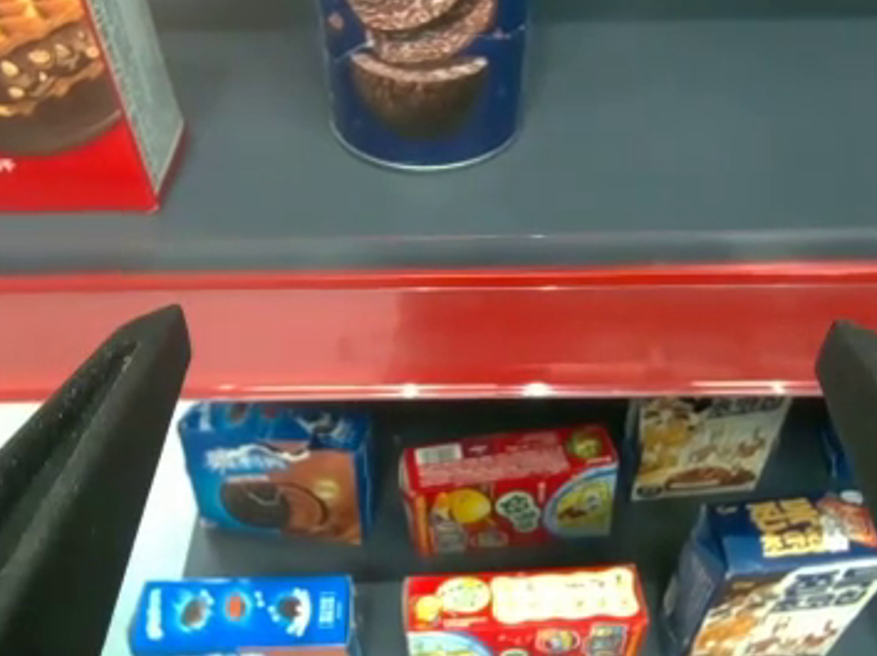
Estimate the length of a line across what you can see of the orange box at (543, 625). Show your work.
True span ≈ 15.5 cm
Edges: (408, 633), (648, 620)
Span in pixels = √((648 - 408)² + (633 - 620)²) = 240 px
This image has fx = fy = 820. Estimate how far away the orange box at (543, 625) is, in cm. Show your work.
Depth = focal length × true span / span in pixels = 820 × 15.5 / 240 = 53.0 cm
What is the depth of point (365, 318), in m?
0.250
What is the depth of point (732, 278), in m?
0.243
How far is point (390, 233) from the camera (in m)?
0.252
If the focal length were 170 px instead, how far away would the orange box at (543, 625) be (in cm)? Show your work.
Depth = focal length × true span / span in pixels = 170 × 15.5 / 240 = 11.0 cm
